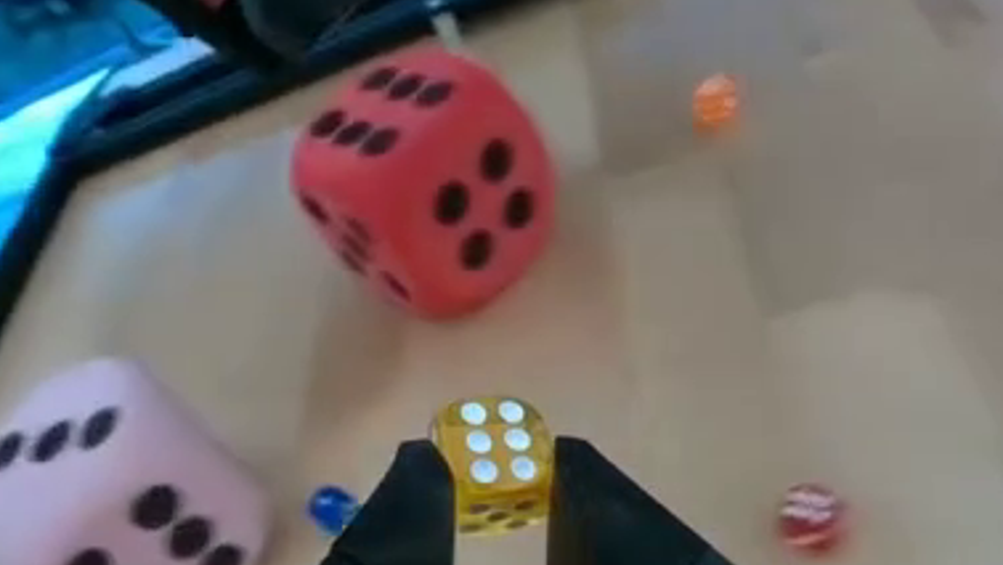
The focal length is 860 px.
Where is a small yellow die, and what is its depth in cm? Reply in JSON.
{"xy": [494, 457], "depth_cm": 10.7}
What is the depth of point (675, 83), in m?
0.397
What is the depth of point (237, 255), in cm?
46.3
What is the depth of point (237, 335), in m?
0.415
